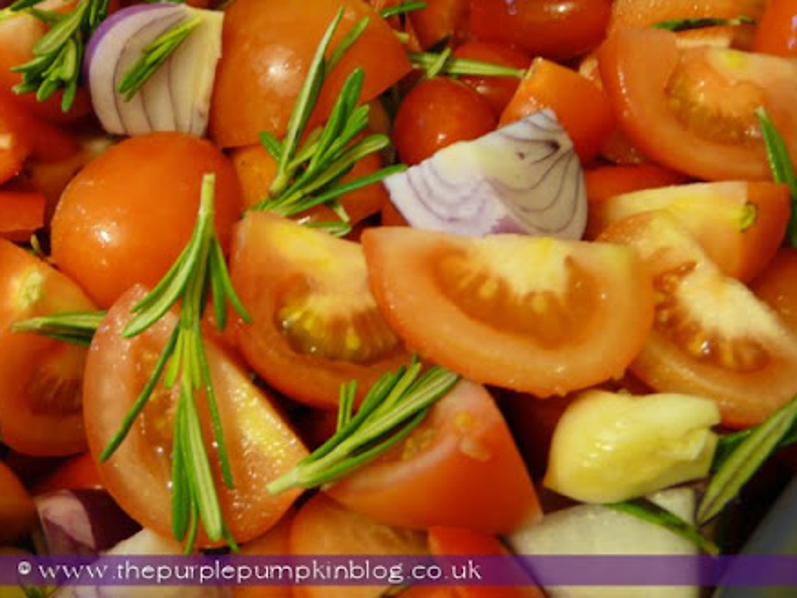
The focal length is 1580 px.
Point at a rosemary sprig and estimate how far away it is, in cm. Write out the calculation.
Position in the image: (188, 371)
Opposite edges: (188, 546), (207, 174)
Apparent size = √((207 − 188)² + (546 − 174)²) = 372 px
Physical size ≈ 7.2 cm
Distance = focal length × physical size ÷ apparent size = 1580 × 7.2 ÷ 372 = 30.6 cm
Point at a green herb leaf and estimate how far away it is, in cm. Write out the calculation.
Position in the image: (372, 425)
Opposite edges: (272, 493), (445, 369)
Apparent size = √((445 − 272)² + (493 − 369)²) = 213 px
Physical size ≈ 4.1 cm
Distance = focal length × physical size ÷ apparent size = 1580 × 4.1 ÷ 213 = 30.4 cm
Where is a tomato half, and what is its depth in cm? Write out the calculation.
Position in the image: (511, 305)
Opposite edges: (369, 272), (646, 330)
Apparent size = √((646 − 369)² + (330 − 272)²) = 283 px
Physical size ≈ 5.5 cm
Distance = focal length × physical size ÷ apparent size = 1580 × 5.5 ÷ 283 = 30.7 cm
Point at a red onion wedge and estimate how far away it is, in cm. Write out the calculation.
Position in the image: (498, 185)
Opposite edges: (391, 195), (582, 174)
Apparent size = √((582 − 391)² + (195 − 174)²) = 192 px
Physical size ≈ 4.0 cm
Distance = focal length × physical size ÷ apparent size = 1580 × 4.0 ÷ 192 = 32.9 cm
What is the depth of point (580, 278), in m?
0.312
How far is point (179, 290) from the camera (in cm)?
30.7
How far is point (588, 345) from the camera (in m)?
0.303
